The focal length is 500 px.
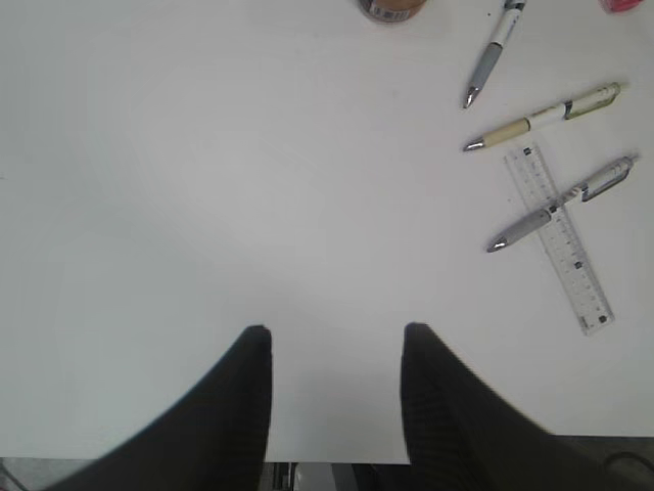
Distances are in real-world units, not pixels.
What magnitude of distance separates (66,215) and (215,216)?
0.104 metres

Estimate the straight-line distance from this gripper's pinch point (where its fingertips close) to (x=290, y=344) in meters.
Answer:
0.265

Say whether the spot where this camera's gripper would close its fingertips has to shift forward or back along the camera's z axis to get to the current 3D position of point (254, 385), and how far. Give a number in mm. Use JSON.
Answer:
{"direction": "back", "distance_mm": 22}

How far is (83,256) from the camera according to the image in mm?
365

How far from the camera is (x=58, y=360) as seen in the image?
1.184 feet

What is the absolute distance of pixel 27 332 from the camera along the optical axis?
1.180 ft

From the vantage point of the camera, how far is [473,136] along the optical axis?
1.311ft

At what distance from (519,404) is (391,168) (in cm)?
21.0

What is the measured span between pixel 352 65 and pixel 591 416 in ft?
1.098

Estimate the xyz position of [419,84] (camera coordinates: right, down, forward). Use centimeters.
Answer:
(7.2, -11.4, 39.7)

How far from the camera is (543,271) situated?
1.315 feet

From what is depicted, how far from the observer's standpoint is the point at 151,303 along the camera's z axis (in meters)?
0.369

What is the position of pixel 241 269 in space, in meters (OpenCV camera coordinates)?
(-0.065, 0.030, 0.376)

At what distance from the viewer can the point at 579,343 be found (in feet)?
1.320

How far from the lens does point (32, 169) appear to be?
365mm

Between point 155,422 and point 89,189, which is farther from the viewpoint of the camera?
point 89,189

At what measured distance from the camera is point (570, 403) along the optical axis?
400mm

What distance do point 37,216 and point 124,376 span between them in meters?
0.131

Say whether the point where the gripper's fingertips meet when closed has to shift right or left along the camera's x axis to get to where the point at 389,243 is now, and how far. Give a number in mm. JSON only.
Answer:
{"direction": "right", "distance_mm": 46}

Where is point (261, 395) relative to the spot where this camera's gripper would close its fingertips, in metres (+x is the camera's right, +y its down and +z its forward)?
(-0.016, 0.003, -0.016)

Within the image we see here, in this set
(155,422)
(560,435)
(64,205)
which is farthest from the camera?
(560,435)

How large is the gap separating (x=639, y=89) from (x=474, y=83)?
0.143 m

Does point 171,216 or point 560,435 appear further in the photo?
point 560,435

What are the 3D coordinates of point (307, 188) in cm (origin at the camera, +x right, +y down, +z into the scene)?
(-1.6, -3.1, 38.4)

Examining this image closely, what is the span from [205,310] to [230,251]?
1.85 inches

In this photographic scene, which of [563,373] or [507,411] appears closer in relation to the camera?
[507,411]

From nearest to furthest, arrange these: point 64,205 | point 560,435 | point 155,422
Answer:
point 155,422, point 64,205, point 560,435
